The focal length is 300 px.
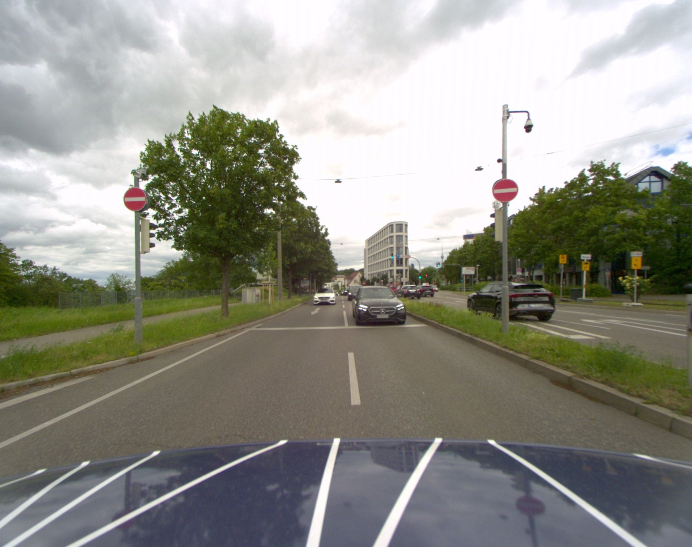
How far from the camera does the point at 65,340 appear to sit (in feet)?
30.0

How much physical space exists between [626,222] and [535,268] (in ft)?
52.4

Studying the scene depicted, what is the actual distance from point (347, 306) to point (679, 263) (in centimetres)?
3326

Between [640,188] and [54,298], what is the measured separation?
3047 inches

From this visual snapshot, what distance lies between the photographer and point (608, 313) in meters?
15.5

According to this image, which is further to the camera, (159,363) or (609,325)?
(609,325)

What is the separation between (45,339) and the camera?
9241 mm

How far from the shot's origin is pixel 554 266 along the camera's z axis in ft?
130

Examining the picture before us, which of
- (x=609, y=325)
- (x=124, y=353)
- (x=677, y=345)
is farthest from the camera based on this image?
(x=609, y=325)

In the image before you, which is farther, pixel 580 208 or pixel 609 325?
pixel 580 208

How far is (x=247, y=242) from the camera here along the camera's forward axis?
41.4 ft

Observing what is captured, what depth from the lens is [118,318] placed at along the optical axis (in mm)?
12854

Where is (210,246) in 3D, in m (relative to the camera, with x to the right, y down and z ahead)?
(-4.95, -0.96, 10.78)

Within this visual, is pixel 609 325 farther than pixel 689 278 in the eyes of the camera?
No

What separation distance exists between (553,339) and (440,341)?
119 inches

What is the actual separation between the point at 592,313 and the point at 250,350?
54.6 feet

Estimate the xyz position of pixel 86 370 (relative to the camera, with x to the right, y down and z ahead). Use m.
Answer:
(-5.11, 1.90, 5.66)

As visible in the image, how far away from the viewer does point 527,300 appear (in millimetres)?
10036

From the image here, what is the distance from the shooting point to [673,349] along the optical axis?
7169mm

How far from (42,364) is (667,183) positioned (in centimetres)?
5317

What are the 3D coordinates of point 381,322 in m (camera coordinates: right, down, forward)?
(1.49, 2.13, 12.92)

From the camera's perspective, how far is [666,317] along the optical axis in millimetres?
13633

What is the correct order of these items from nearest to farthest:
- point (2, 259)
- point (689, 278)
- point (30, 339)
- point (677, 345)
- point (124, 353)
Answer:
point (124, 353)
point (677, 345)
point (30, 339)
point (689, 278)
point (2, 259)
